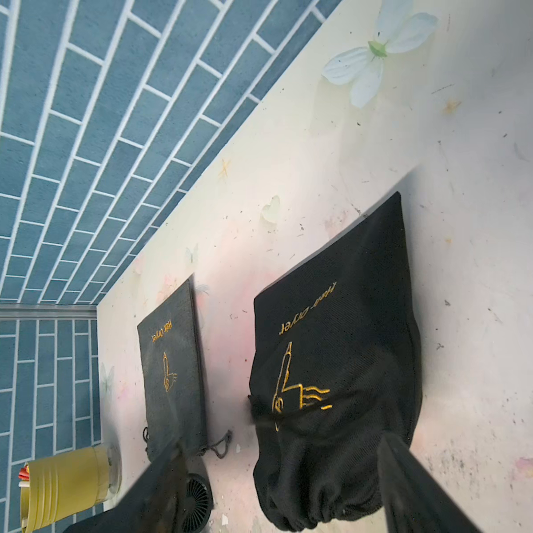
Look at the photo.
What is the Euclidean distance from the gripper fingertips to the black pouch near x=337, y=361?
About 13.5 cm.

